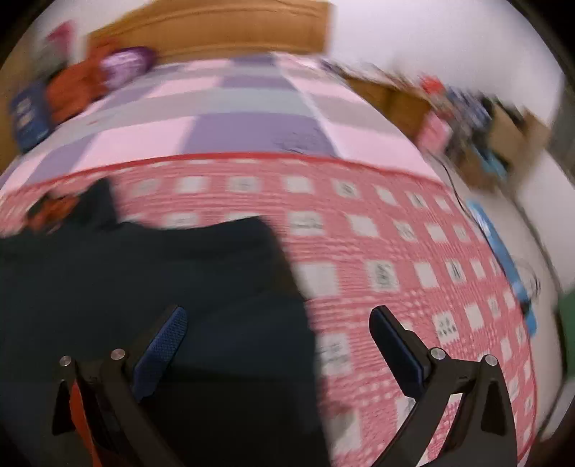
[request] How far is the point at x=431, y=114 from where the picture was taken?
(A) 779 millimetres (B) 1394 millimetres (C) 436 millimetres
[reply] B
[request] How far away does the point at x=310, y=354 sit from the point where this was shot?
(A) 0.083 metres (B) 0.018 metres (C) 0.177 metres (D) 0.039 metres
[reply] C
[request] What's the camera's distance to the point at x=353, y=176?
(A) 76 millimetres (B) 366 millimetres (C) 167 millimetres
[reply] B
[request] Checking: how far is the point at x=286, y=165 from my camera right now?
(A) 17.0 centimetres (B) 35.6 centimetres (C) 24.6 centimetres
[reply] B
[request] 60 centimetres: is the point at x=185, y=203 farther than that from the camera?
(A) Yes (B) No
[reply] B
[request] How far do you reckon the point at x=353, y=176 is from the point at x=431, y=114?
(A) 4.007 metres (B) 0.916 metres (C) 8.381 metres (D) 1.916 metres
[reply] D
